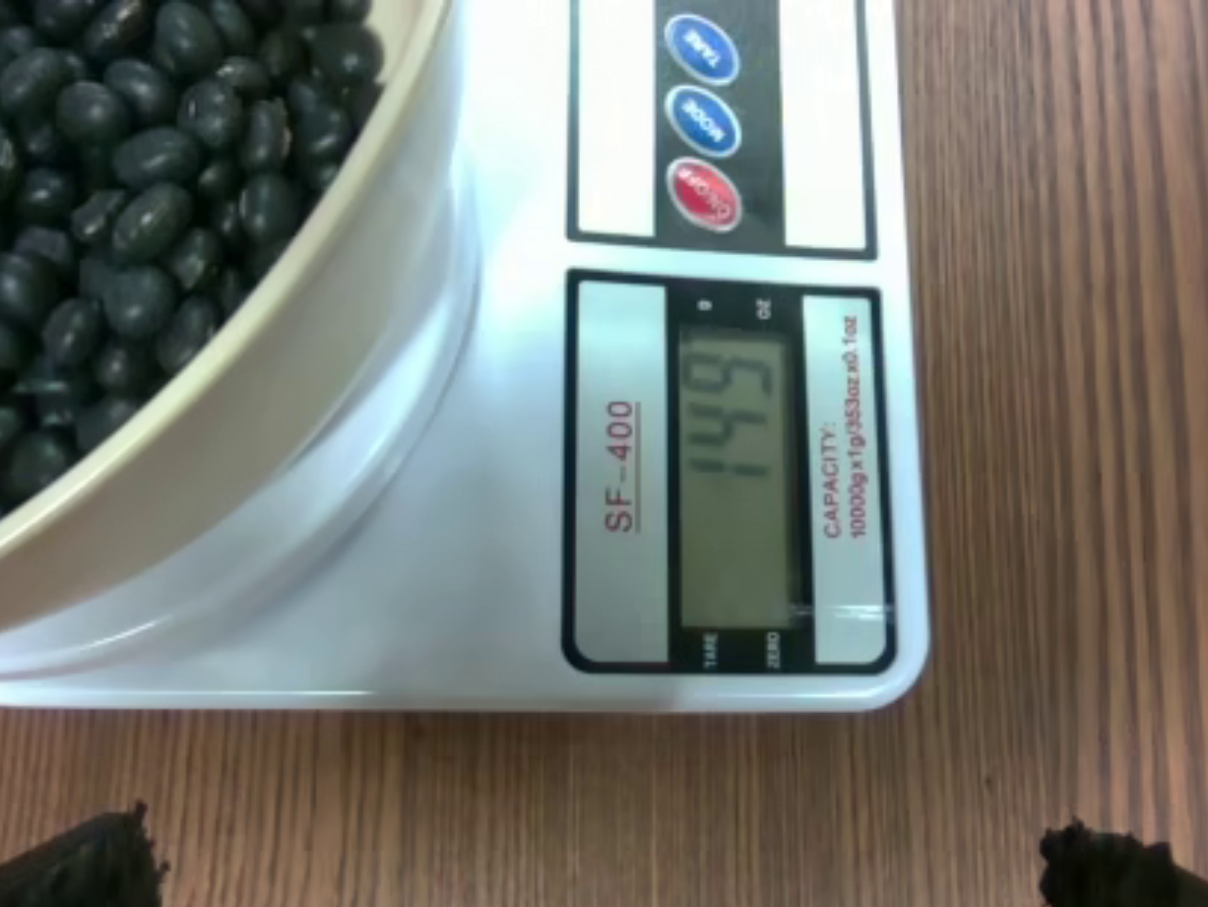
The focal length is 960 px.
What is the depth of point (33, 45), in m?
0.129
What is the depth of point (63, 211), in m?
0.126
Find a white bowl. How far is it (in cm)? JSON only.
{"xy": [273, 379], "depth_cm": 8.2}
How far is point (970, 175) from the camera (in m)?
0.192
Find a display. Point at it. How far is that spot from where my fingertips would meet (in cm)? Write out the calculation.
Where the fingertips would meet: pixel (615, 874), depth ≈ 9.5 cm
Display: pixel (736, 447), depth ≈ 16.2 cm
Forward = object depth − fingertip depth = 16.2 − 9.5 = 6.7 cm
Right of the fingertips ≈ 2.0 cm
Down from the fingertips ≈ -4.8 cm
Total distance = √(forward² + right² + down²) = √(6.7² + 2.0² + (-4.8)²) = 8.5 cm
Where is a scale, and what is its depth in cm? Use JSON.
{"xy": [595, 521], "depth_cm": 15.6}
